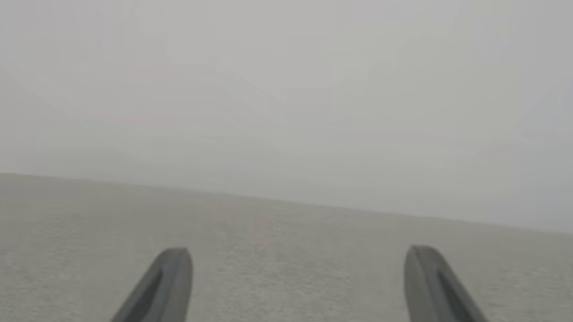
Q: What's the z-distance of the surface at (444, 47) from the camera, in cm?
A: 51.6
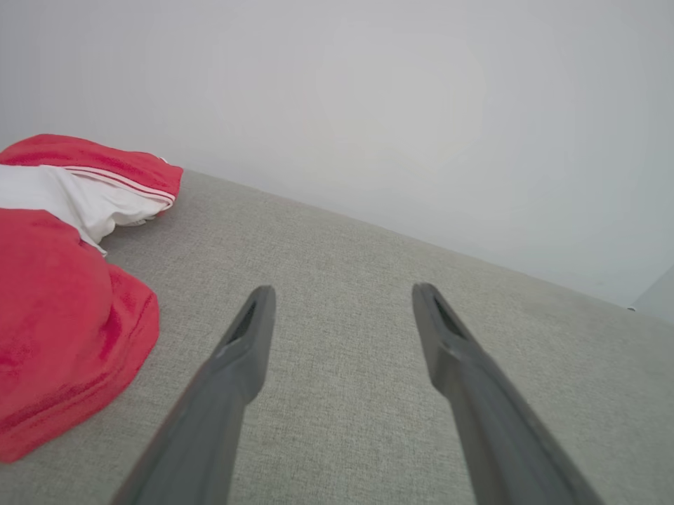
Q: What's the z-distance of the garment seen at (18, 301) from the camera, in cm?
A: 17.3
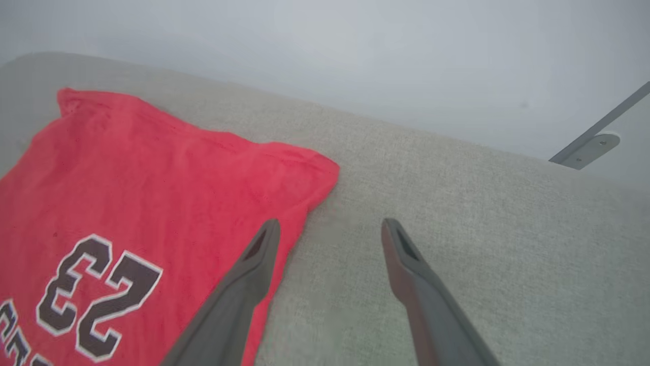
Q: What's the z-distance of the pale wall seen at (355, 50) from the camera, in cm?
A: 36.1
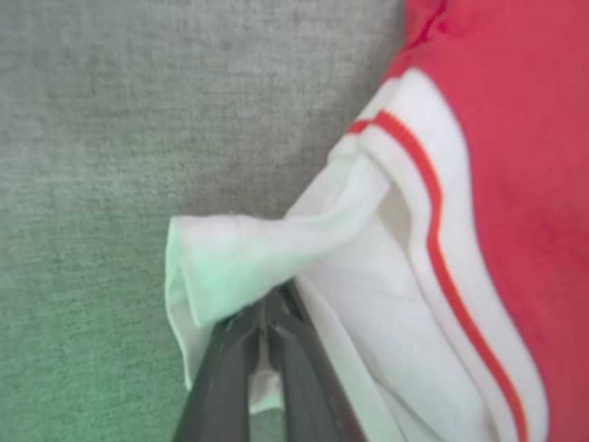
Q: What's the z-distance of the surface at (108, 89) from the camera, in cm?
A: 7.7
